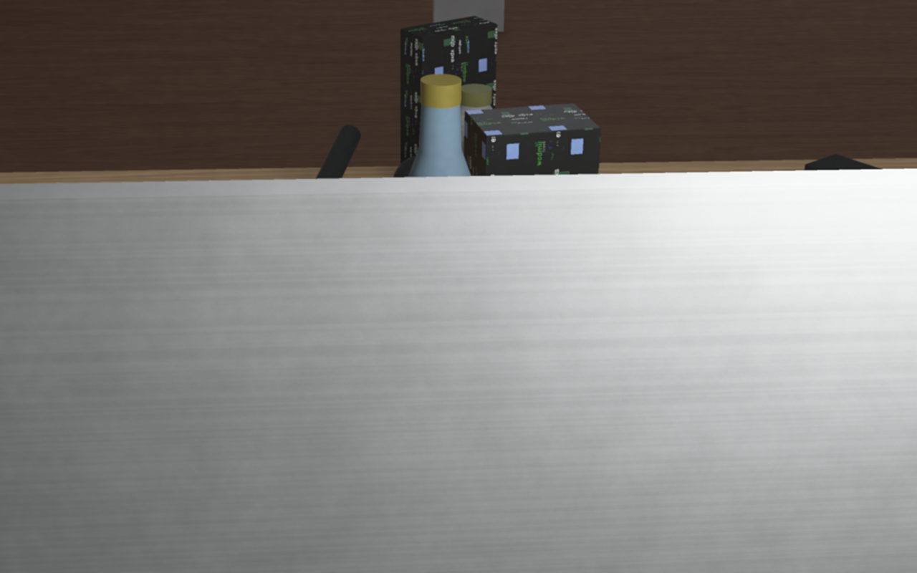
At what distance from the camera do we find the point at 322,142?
3.780 metres

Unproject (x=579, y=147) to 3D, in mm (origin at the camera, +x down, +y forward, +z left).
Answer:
(-113, 1273, -97)

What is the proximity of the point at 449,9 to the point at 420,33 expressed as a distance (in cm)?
319.6

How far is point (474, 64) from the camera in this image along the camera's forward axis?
1550mm

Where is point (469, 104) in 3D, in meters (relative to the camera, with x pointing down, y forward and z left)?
(-0.167, 1.440, -0.010)

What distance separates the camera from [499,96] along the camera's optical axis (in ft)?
13.558

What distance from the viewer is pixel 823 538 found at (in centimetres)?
85.1

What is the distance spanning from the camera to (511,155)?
49.60 inches

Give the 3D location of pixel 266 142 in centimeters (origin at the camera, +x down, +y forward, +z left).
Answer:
(-34.4, 376.9, 46.0)

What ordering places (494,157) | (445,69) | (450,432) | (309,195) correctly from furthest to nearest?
(445,69) → (494,157) → (450,432) → (309,195)

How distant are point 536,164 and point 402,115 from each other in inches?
12.72

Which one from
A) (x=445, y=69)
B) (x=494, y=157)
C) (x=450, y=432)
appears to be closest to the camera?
(x=450, y=432)

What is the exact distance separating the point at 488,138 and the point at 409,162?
27.5 cm

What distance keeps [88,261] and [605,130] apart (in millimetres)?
3215

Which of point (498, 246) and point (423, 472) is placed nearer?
point (498, 246)

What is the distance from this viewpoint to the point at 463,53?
153.8 centimetres

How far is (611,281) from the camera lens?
30.52 inches

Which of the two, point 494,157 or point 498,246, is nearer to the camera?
point 498,246

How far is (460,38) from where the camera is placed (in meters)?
1.529

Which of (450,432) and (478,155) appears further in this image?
(478,155)

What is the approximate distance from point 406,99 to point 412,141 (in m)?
0.041

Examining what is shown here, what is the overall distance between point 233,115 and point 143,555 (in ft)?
10.534

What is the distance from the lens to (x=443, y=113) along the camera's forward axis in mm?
1151
